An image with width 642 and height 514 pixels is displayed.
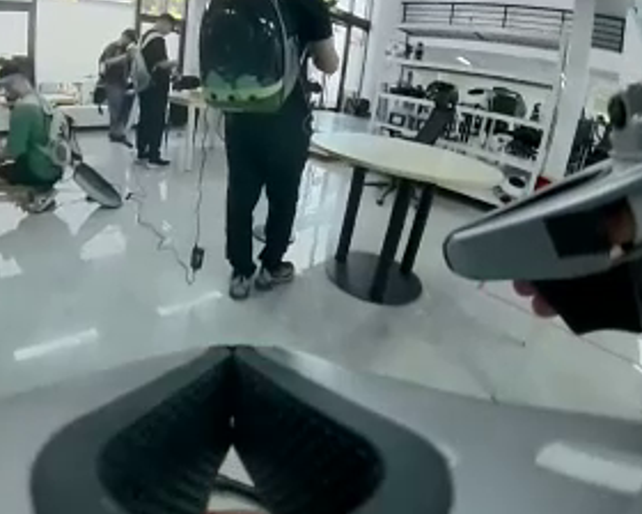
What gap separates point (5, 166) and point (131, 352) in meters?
1.565

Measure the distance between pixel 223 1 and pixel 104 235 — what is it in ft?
4.953

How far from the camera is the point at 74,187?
225.2 centimetres

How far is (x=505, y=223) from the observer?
161 millimetres

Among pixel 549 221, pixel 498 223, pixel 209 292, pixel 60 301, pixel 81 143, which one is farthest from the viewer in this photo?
pixel 81 143

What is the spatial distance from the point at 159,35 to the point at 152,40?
81 millimetres

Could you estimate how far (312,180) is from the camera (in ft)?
11.602

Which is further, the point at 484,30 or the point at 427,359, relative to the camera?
the point at 484,30

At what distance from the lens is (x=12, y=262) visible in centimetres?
131.7

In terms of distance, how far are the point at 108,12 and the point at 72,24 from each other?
0.578 meters

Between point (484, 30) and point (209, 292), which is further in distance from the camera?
point (484, 30)

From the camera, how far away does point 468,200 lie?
151.65 inches

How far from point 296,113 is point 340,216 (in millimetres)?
1586

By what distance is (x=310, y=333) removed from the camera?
1.502 metres

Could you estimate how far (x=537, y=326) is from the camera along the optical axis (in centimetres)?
184.6

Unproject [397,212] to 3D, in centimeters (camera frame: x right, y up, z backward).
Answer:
(35.8, 20.0, -162.3)

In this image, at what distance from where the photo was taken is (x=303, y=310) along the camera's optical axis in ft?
5.363

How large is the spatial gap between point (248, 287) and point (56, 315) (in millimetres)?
870

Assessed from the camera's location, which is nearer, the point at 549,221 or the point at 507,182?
the point at 549,221

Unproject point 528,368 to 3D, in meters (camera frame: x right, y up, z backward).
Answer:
(0.946, -0.518, -1.538)

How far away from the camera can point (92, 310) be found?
1258 millimetres

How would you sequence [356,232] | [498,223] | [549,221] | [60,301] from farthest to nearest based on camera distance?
[356,232] → [60,301] → [498,223] → [549,221]

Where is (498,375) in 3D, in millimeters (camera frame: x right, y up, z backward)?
(764, -512, -1473)
